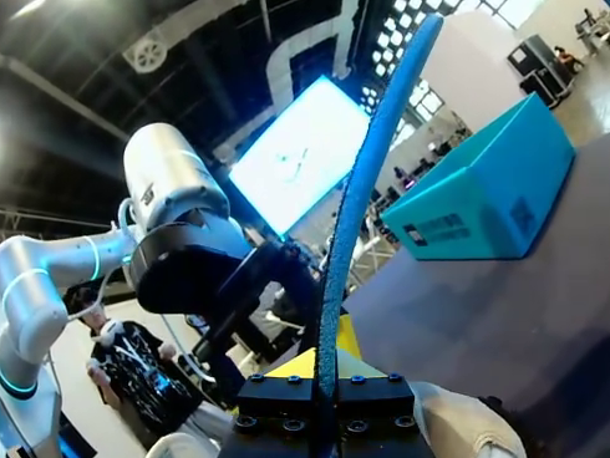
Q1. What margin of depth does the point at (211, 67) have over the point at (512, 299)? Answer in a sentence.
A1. The front-to-back separation from the point at (512, 299) back to the point at (211, 67) is 3.94m.

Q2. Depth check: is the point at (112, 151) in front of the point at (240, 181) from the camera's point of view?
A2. No

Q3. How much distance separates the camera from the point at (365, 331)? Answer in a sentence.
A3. The scene depth at the point at (365, 331) is 0.48m.

